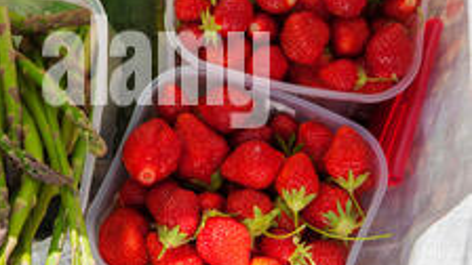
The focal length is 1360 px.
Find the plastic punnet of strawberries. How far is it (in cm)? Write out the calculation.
Position in the image: (239, 209)
Endpoints: (123, 184), (359, 238)
Apparent size = sqrt((359 - 123)**2 + (238 - 184)**2) = 242 px
Physical size ~ 14.0 cm
Depth = focal length * physical size / apparent size = 1360 * 14.0 / 242 = 78.7 cm
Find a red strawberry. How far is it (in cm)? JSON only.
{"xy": [125, 240], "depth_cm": 78.0}
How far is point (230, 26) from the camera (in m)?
0.798
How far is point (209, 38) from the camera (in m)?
0.798
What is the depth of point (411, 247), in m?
0.785
